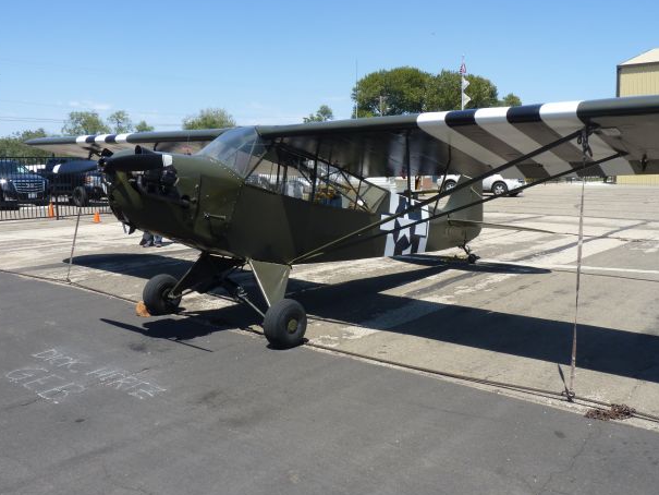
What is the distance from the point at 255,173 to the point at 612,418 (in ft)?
15.6

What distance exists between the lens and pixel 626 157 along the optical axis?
6.57m

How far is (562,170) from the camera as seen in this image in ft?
24.9

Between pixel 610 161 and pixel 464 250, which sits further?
pixel 464 250

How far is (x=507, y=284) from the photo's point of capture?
33.9ft

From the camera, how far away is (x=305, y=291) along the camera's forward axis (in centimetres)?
986

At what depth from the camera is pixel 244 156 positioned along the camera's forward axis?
7337mm

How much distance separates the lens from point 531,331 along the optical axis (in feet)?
24.1

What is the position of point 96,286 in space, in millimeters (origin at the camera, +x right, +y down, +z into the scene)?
(-4025, 668, 10214)

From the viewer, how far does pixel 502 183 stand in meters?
33.9

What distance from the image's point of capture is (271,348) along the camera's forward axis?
6800mm

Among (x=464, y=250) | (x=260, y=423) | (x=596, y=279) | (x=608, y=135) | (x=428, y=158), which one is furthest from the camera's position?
(x=464, y=250)

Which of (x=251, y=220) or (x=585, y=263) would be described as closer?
(x=251, y=220)

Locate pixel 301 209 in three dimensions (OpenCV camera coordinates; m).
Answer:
(-0.38, -0.51, 8.03)

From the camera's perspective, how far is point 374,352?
21.7 feet

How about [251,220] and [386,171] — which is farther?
[386,171]

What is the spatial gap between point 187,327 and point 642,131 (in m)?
5.66

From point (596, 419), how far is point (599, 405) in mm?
311

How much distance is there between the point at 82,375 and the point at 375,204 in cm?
513

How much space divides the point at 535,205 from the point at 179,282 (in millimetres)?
24330

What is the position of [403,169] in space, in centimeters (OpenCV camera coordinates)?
(113, -119, 903)

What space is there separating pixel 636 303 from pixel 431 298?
301 cm

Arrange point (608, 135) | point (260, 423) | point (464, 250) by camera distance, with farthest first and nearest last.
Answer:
point (464, 250)
point (608, 135)
point (260, 423)
